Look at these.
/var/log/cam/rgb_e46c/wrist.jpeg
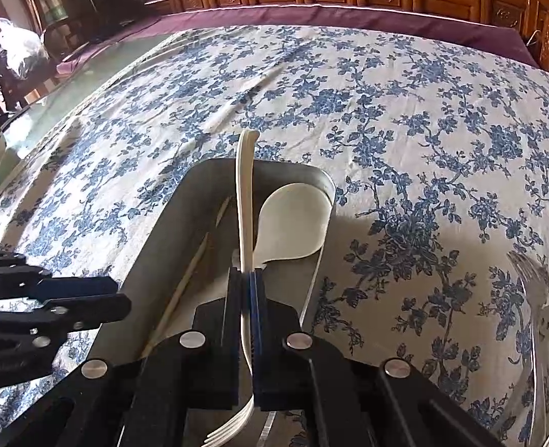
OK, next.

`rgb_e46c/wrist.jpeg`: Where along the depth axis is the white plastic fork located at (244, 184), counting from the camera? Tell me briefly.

The white plastic fork located at (244, 184) sits about 5.1 inches away.

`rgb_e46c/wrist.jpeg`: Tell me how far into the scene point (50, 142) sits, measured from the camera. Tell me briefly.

Somewhere near 17.6 inches.

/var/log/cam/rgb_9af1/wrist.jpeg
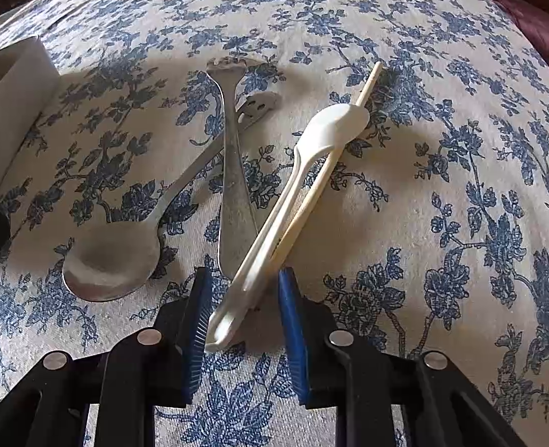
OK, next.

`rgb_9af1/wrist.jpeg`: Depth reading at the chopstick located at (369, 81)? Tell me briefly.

The chopstick located at (369, 81) sits about 7.5 inches away.

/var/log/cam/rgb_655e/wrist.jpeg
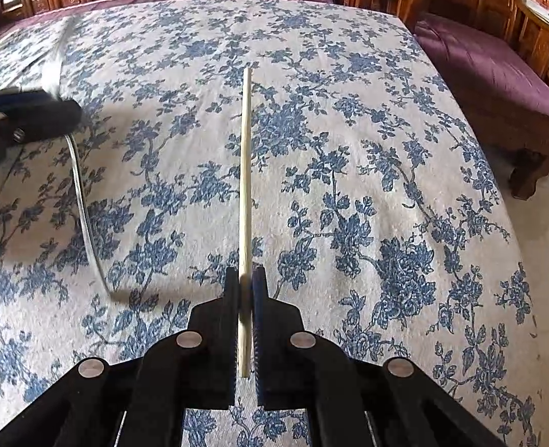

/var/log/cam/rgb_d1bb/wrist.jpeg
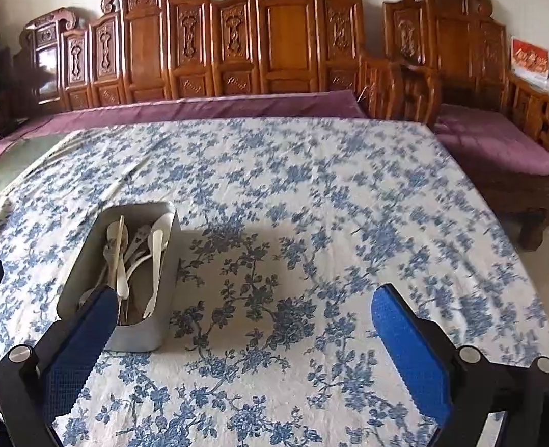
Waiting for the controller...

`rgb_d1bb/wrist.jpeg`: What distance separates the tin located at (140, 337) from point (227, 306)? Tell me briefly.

It comes to 4.3 inches.

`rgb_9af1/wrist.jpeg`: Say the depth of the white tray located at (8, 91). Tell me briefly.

It's roughly 6.5 inches from the lens.

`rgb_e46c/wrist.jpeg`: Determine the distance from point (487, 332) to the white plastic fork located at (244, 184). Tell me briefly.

Close to 8.1 inches.

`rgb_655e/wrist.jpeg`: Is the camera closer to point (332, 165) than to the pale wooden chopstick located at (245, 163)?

No.

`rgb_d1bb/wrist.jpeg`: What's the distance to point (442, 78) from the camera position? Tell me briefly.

It's 47.7 inches away.

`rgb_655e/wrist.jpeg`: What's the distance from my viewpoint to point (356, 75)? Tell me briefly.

Maybe 14.1 inches.

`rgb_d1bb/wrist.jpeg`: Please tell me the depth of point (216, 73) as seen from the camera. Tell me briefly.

Somewhere near 52.1 inches.

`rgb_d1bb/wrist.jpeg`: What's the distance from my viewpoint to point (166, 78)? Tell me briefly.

Close to 52.9 inches.

